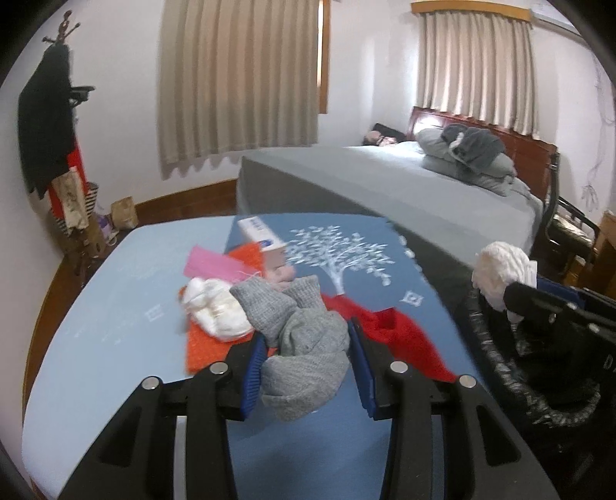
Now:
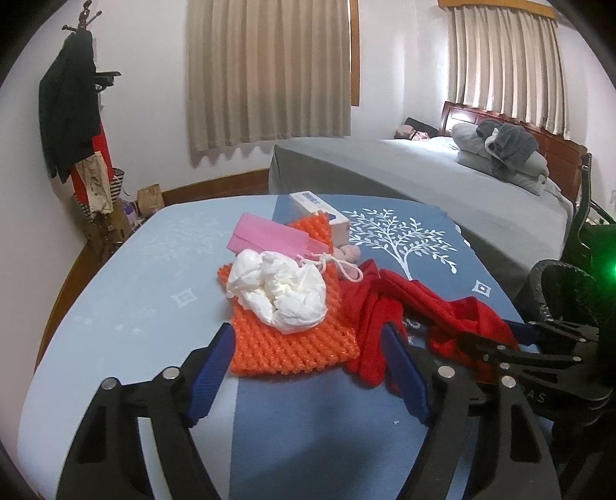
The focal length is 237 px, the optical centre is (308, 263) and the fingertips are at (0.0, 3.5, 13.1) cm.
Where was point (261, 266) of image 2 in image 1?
[205, 291]
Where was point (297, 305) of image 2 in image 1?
[230, 320]
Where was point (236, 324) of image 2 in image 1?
[191, 335]
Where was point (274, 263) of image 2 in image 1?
[214, 289]
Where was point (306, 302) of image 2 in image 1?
[237, 319]
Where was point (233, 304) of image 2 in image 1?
[188, 319]
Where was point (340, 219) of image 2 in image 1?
[276, 245]
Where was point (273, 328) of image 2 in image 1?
[214, 338]
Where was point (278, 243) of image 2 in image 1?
[220, 270]
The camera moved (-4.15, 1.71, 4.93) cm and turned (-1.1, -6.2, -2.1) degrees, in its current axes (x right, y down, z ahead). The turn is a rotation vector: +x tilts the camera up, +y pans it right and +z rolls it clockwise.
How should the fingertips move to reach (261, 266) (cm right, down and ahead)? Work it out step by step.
In image 1: (205, 291)
Lens distortion: too large to triangulate
Depth: about 16.5 cm
Right of the camera = (x - centre x) * depth / focal length = (261 - 308) * 16.5 / 237 = -3.3 cm
Down from the camera = (y - centre y) * depth / focal length = (266 - 263) * 16.5 / 237 = 0.2 cm
Offset = (right, down, depth) - fingertips = (-3.3, 0.2, 16.5) - (0.0, 3.5, 13.1) = (-3.3, -3.3, 3.4) cm
Between the fingers? no
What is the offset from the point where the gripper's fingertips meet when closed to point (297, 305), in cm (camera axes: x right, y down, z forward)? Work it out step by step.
In image 1: (230, 320)
Lens distortion: too large to triangulate
Depth: about 15.3 cm
Right of the camera = (x - centre x) * depth / focal length = (297 - 308) * 15.3 / 237 = -0.7 cm
Down from the camera = (y - centre y) * depth / focal length = (305 - 263) * 15.3 / 237 = 2.7 cm
Offset = (right, down, depth) - fingertips = (-0.7, 2.7, 15.3) - (0.0, 3.5, 13.1) = (-0.7, -0.8, 2.2) cm
Between the fingers? no
